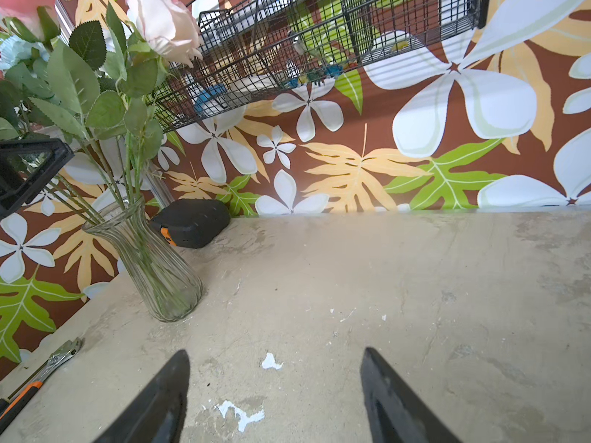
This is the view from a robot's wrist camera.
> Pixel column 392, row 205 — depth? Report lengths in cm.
55.3 centimeters
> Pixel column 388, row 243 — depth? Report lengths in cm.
45.6 centimeters
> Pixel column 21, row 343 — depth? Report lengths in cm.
52.2 centimeters
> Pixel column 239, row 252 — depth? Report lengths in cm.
56.6 centimeters
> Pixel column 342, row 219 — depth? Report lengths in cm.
55.3 centimeters
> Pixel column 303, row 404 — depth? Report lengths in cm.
28.8 centimeters
